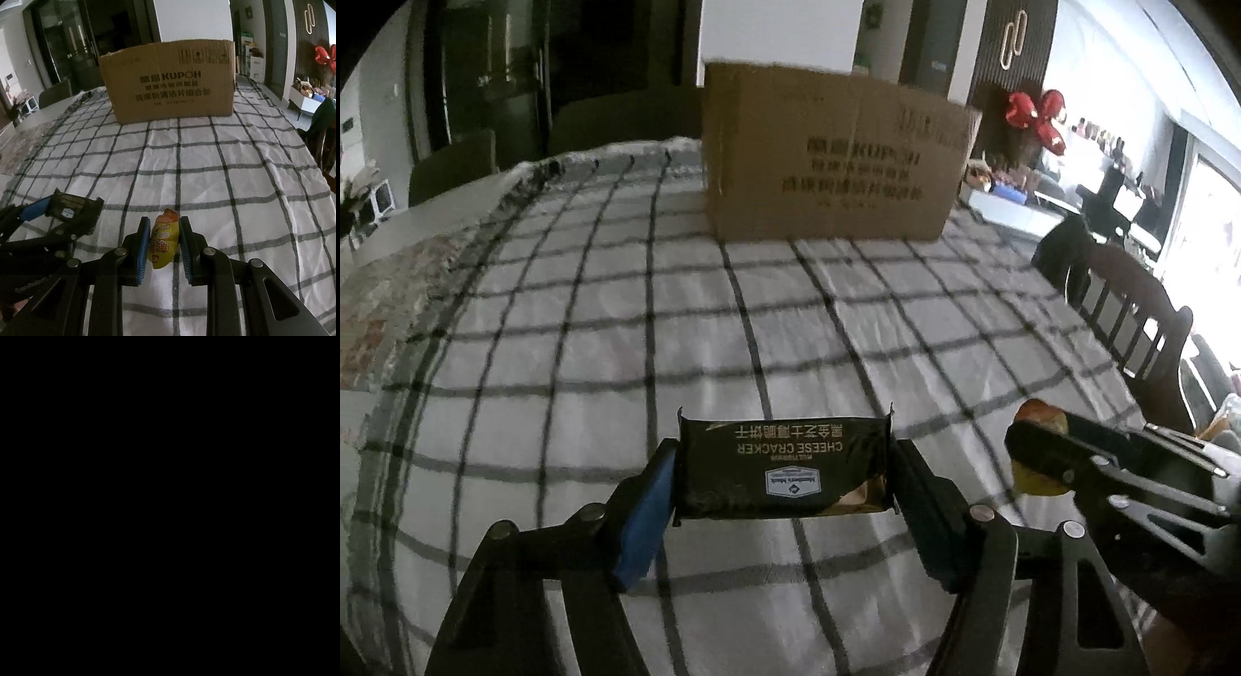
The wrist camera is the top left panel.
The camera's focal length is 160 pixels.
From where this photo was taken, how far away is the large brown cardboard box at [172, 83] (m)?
0.243 metres.
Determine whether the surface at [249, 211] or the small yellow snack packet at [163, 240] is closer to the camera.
The small yellow snack packet at [163, 240].
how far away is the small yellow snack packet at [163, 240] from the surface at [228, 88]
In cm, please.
26.1 centimetres.
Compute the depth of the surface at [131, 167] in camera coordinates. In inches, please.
8.7 inches.
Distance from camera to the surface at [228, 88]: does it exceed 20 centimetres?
Yes.
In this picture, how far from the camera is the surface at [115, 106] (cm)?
27.8 centimetres.
